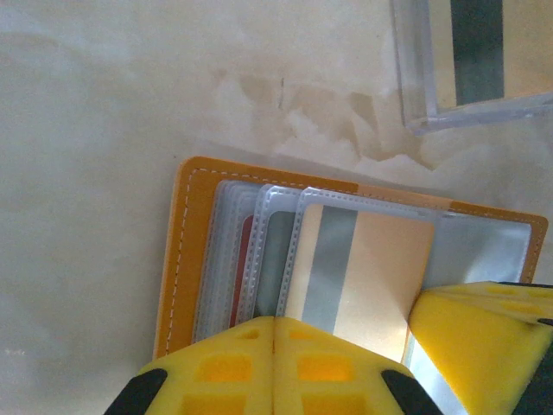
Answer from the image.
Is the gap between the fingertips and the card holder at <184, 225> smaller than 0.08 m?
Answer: yep
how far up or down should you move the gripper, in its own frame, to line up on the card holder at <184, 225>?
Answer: up by 0.030 m
